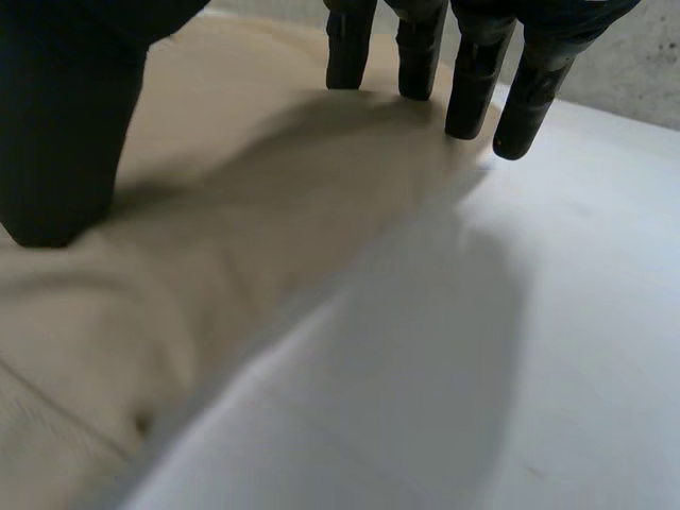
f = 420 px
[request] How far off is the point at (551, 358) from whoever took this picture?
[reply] 8.3 inches
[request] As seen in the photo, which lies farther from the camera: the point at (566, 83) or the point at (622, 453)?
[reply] The point at (566, 83)
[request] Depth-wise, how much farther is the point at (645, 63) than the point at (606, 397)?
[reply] 10.4 inches
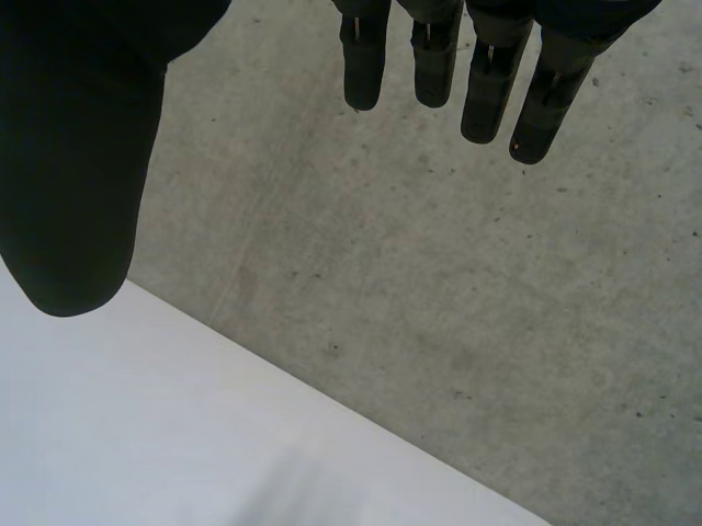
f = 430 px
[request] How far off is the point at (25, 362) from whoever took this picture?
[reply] 18.2 inches
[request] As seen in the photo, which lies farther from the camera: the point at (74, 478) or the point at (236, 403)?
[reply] The point at (236, 403)
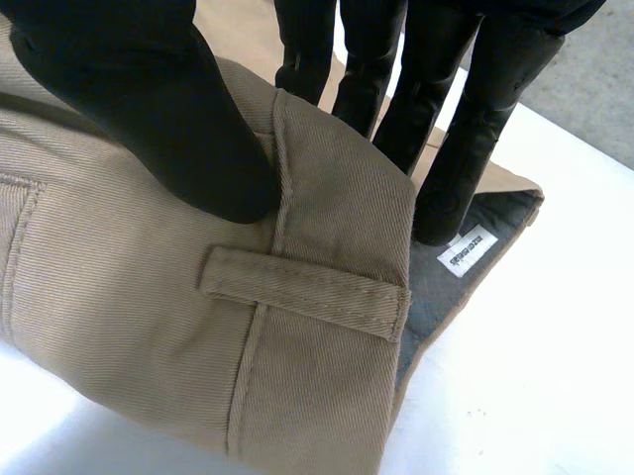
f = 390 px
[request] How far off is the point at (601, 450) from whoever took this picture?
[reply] 6.9 inches
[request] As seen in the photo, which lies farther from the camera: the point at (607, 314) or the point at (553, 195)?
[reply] The point at (553, 195)
